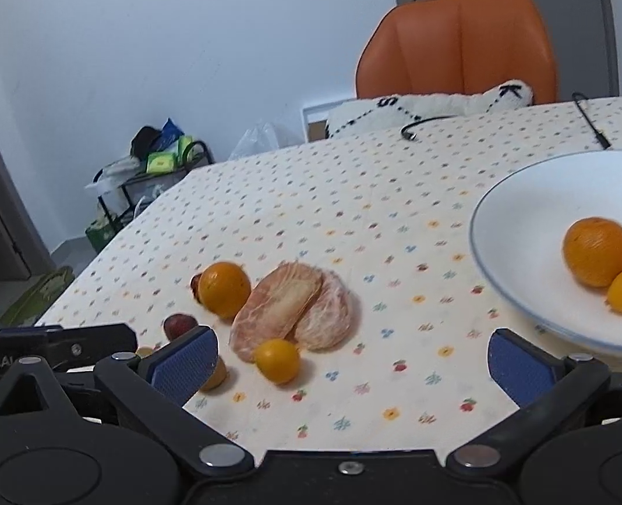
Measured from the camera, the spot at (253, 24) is 166.1 cm away.
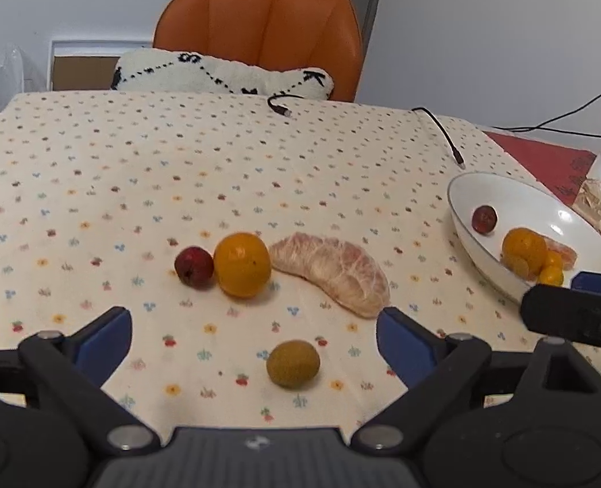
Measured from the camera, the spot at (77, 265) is 25.3 cm away.
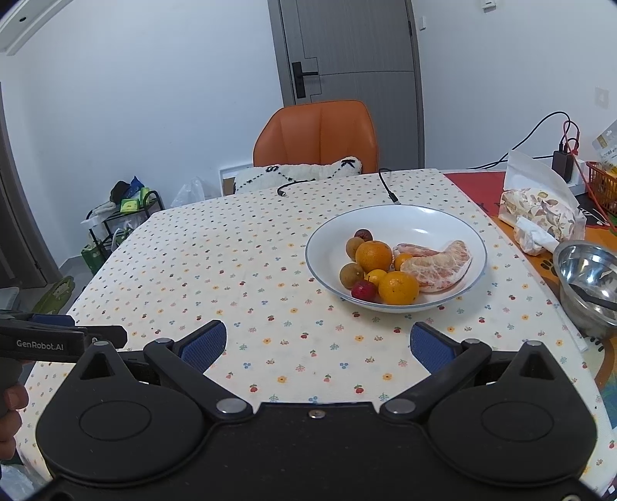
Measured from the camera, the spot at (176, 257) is 44.3 cm away.
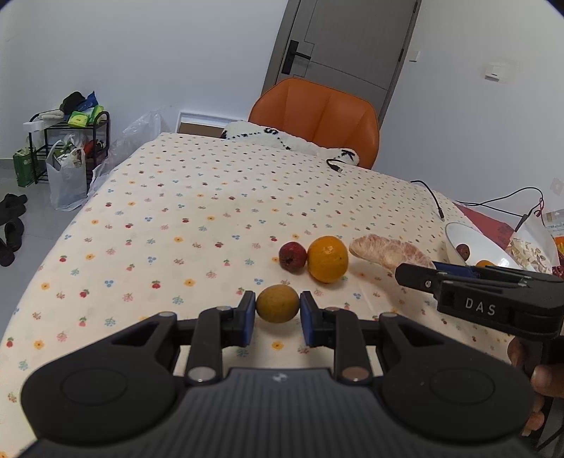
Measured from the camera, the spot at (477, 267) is 18.2 cm away.
